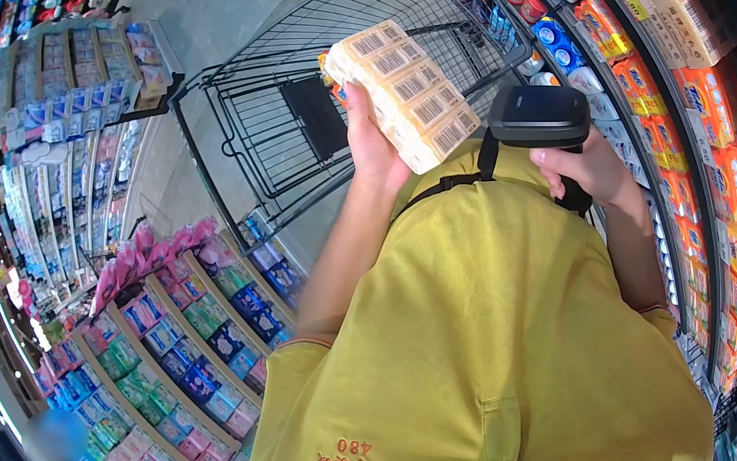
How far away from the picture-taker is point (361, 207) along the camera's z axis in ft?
1.15

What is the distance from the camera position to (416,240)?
0.991 ft

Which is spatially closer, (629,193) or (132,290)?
(629,193)

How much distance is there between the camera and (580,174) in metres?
0.22

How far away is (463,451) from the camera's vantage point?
142 mm

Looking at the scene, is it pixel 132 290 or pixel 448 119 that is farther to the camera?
pixel 132 290

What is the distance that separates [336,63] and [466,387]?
32.4 centimetres

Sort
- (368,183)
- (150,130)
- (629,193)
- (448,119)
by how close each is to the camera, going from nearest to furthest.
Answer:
(629,193) → (448,119) → (368,183) → (150,130)

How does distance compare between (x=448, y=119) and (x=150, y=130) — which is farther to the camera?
(x=150, y=130)

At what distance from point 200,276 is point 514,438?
1456 mm

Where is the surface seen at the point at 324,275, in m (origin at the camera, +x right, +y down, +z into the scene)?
(-0.056, 0.056, 0.374)

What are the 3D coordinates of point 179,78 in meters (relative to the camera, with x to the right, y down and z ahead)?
(-1.376, -1.043, 1.605)

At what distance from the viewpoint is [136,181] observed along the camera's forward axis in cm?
231.3

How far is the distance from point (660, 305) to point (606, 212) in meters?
0.17

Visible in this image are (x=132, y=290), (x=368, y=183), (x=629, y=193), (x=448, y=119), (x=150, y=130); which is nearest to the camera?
(x=629, y=193)

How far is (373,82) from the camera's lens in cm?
27.6

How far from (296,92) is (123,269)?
1022mm

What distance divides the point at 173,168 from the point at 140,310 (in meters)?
1.69

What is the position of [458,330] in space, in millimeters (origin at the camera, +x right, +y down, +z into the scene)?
(67, 76, 211)

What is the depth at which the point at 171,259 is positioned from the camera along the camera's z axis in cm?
118.8

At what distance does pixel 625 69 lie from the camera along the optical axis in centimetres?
31.9

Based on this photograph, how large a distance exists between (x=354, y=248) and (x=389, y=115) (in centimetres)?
16.1

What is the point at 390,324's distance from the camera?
0.775 ft
